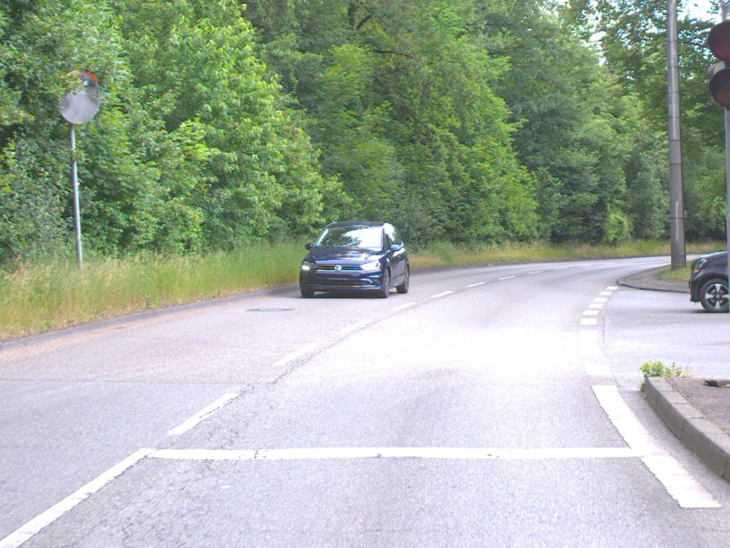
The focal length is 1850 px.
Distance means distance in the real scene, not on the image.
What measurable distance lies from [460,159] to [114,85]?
39.1 meters

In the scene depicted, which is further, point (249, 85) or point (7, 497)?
point (249, 85)

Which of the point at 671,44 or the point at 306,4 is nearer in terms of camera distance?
the point at 306,4

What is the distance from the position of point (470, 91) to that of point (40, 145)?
3786 cm

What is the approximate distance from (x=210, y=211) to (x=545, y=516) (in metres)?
25.3

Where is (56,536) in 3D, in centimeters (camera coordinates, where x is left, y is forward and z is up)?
(157, 945, -132)

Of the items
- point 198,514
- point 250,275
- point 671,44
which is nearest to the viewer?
point 198,514

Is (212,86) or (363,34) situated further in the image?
(363,34)

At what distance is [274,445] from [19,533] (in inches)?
163

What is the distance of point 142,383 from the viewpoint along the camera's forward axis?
18.1m

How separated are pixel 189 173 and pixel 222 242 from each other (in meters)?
3.43

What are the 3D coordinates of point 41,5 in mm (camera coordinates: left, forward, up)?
(4864, 27930, 4002)

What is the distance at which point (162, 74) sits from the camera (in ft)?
123

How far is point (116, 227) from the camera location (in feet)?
101

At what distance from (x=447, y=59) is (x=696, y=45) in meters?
13.4

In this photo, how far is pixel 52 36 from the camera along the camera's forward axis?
93.0ft

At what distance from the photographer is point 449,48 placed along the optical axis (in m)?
65.1

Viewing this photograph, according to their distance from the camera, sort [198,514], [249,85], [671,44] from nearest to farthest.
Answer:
[198,514] → [249,85] → [671,44]

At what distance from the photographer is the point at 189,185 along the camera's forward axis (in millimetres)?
34126

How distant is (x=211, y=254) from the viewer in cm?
3687

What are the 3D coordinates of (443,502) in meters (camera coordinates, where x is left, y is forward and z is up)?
(-0.45, 10.61, -1.30)

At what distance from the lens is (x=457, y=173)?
220ft

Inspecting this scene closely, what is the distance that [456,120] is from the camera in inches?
2661
